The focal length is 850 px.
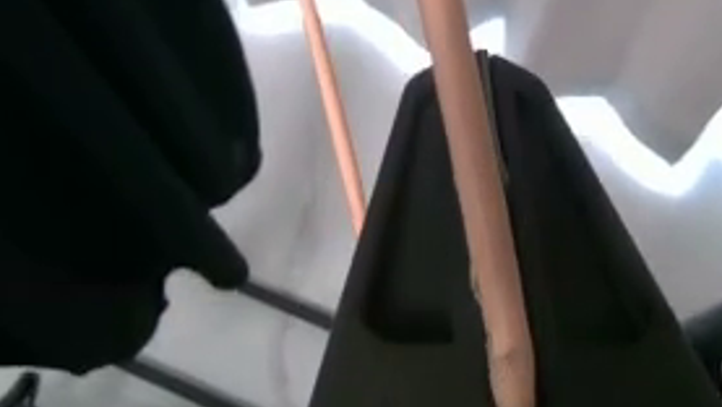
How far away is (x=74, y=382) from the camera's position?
1073mm

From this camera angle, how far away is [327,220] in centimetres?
112.3

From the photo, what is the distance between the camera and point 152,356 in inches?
42.47

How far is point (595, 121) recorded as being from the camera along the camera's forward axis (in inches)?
44.22

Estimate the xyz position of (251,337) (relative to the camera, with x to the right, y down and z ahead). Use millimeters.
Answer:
(-134, 165, 1086)

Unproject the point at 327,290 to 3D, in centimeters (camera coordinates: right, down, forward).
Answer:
(-4.1, 10.9, 109.4)

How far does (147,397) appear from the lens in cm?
106.7

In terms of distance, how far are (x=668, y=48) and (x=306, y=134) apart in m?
0.483

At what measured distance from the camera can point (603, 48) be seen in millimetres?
1010

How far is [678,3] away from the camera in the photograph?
87.7cm

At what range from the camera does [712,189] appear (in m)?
1.109

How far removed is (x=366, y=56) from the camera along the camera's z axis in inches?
46.36

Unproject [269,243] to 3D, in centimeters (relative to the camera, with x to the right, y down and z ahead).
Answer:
(-11.6, 5.0, 111.5)
